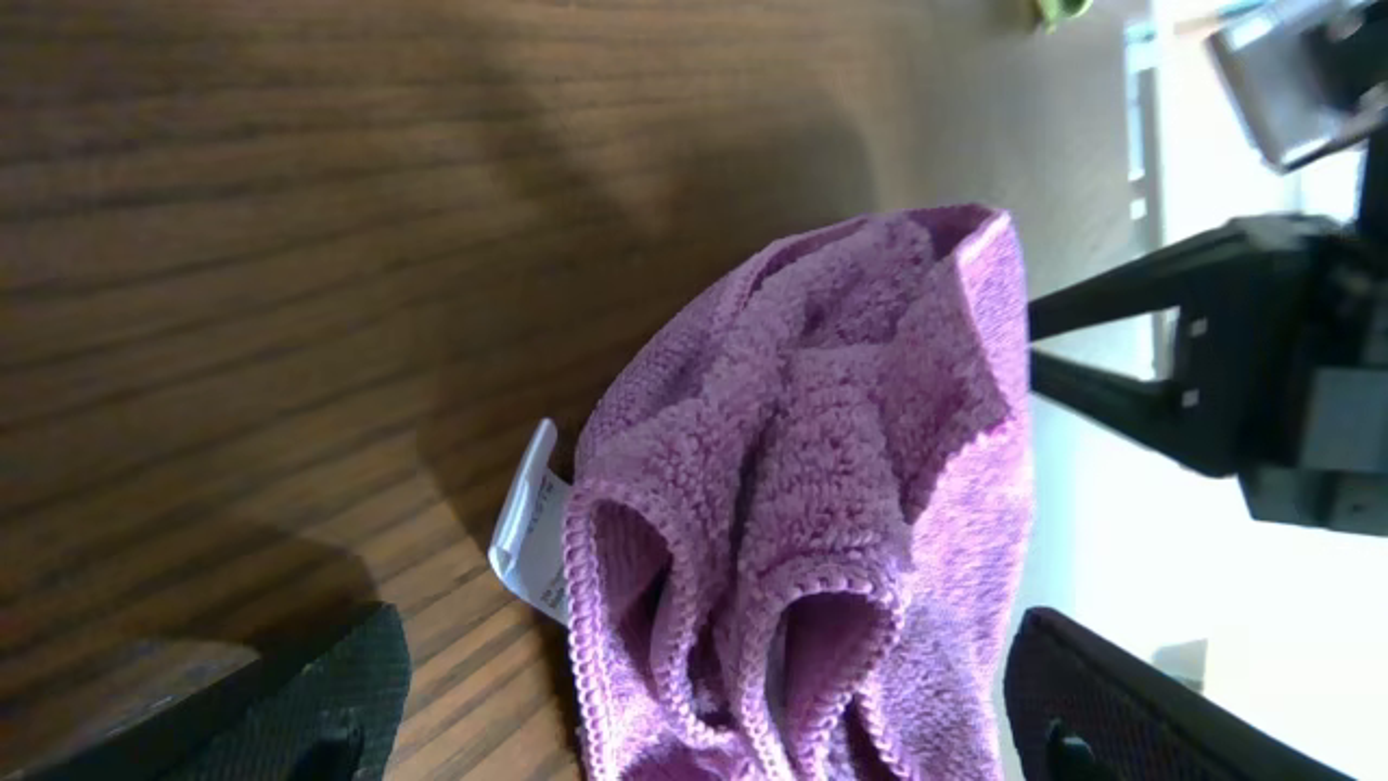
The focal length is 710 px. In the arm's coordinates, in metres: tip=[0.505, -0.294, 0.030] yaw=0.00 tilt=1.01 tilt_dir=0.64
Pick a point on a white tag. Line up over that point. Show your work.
White tag: at (528, 539)
Where the gripper would land: (680, 638)
Error right in the image ≈ -0.001 m
Error up in the image ≈ 0.011 m
Image right, in the arm's axes = (cos(yaw), sin(yaw)) = (cos(0.00), sin(0.00)) = (1.000, 0.000)
Image up, in the arm's axes = (-sin(yaw), cos(yaw)) = (0.000, 1.000)
Move = error right * image right + error up * image up = -0.001 * (1.000, 0.000) + 0.011 * (0.000, 1.000) = (-0.001, 0.011) m
New position = tip + move = (0.505, -0.294) + (-0.001, 0.011) = (0.504, -0.283) m
Distance to move = sqrt((-0.001)^2 + 0.011^2) = 0.011 m
Lined up before the move (within 0.02 m)? 0.011 < 0.02, so yes
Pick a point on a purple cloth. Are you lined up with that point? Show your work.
Purple cloth: at (797, 517)
Where the gripper would land: (680, 638)
Error right in the image ≈ 0.007 m
Error up in the image ≈ 0.017 m
Image right, in the arm's axes = (cos(yaw), sin(yaw)) = (cos(0.00), sin(0.00)) = (1.000, 0.000)
Image up, in the arm's axes = (-sin(yaw), cos(yaw)) = (0.000, 1.000)
Move = error right * image right + error up * image up = 0.007 * (1.000, 0.000) + 0.017 * (0.000, 1.000) = (0.007, 0.017) m
New position = tip + move = (0.505, -0.294) + (0.007, 0.017) = (0.512, -0.277) m
Distance to move = sqrt(0.007^2 + 0.017^2) = 0.018 m
Lined up (within 0.02 m)? 0.018 < 0.02, so yes
